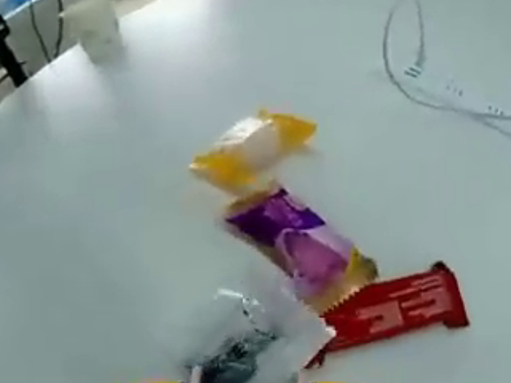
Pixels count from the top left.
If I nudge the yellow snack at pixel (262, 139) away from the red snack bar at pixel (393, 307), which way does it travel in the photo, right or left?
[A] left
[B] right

A

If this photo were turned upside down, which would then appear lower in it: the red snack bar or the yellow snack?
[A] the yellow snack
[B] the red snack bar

A

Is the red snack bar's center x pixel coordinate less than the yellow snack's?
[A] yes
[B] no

B

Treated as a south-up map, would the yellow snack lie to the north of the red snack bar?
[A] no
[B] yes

A

